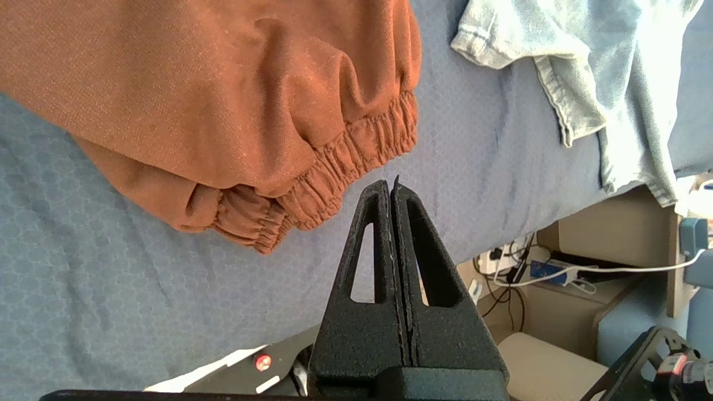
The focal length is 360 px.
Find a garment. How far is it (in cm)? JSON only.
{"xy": [234, 103], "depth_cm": 15.8}
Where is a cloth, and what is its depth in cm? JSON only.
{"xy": [602, 45], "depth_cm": 41.4}
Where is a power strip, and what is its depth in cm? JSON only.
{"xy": [488, 266], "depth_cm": 122.7}
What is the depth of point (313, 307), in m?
0.280
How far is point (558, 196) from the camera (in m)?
0.465
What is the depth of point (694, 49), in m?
0.620
